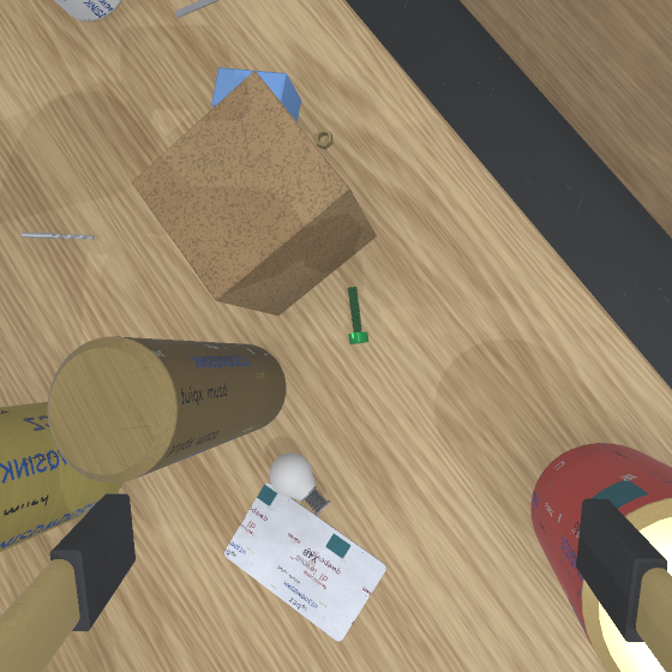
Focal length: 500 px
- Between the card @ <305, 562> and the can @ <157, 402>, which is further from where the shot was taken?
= card
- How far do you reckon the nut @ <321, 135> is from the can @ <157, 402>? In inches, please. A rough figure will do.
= 8
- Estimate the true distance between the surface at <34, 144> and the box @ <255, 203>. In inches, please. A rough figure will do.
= 9
